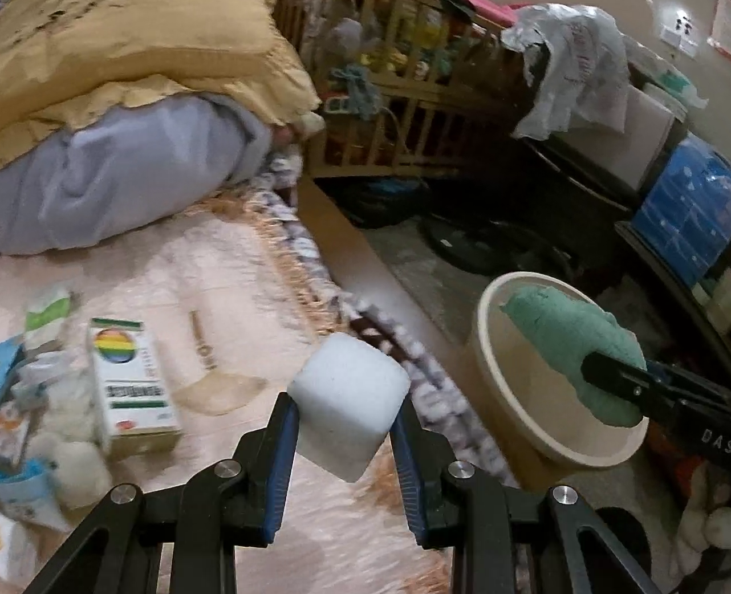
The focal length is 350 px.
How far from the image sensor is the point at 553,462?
25.9 centimetres

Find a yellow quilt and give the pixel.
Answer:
(79,67)

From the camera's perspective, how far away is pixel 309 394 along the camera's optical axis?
0.11 m

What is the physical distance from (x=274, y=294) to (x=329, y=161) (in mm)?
819

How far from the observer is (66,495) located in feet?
0.42

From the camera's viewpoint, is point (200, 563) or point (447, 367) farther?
point (447, 367)

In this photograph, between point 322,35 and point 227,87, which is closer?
point 227,87

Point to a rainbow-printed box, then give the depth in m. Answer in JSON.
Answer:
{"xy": [132, 387], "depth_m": 0.186}

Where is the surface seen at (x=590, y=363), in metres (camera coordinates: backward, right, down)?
(-0.163, 0.125, 0.034)

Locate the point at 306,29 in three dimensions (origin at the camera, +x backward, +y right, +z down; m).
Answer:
(-0.752, -0.146, -0.742)

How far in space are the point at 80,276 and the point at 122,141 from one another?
152 millimetres

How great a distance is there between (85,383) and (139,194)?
186 mm

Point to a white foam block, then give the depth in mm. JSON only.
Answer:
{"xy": [348, 405], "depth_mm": 105}

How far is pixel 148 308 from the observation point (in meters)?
0.28

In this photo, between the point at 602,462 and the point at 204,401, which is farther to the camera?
the point at 602,462

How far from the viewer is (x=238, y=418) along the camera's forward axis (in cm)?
22.0

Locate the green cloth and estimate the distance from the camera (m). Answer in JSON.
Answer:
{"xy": [571, 348], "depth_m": 0.179}

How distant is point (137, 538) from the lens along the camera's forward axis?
0.159ft

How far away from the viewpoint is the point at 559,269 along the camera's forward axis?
4.160 feet

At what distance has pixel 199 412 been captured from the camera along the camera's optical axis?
220mm

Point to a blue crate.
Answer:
[690, 210]

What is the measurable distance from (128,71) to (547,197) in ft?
4.35
